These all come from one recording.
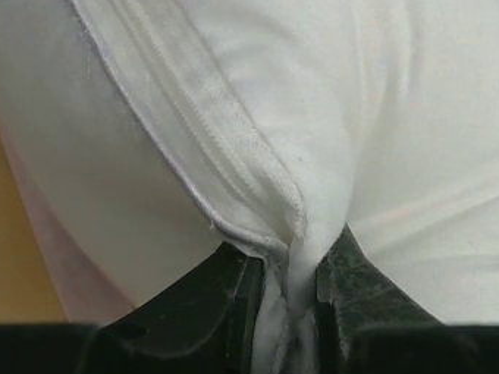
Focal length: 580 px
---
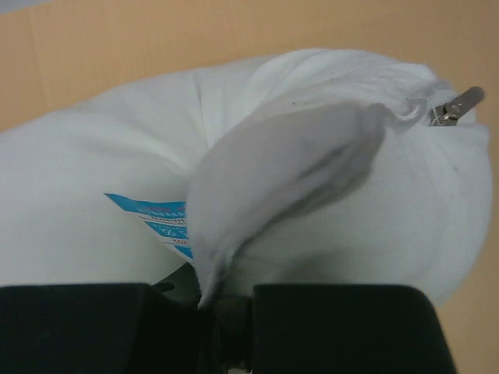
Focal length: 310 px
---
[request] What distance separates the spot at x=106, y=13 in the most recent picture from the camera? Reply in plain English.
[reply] The depth is 0.351 m.
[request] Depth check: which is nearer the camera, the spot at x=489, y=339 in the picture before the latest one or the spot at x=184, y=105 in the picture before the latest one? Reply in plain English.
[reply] The spot at x=489, y=339 in the picture before the latest one, I think.
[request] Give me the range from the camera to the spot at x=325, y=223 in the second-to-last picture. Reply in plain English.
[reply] 0.109 m from the camera.
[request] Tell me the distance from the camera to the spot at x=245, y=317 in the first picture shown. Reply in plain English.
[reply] It's about 0.088 m away.
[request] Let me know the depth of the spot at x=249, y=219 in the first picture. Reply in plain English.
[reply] Maybe 0.108 m.
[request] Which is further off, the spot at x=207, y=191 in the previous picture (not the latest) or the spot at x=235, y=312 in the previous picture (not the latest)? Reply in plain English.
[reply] My answer is the spot at x=207, y=191 in the previous picture (not the latest).
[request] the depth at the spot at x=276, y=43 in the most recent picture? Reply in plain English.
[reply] Around 0.331 m.
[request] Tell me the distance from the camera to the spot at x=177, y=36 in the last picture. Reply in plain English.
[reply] It's 0.342 m away.
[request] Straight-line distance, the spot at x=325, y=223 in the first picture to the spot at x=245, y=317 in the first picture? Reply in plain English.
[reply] Looks like 0.029 m.
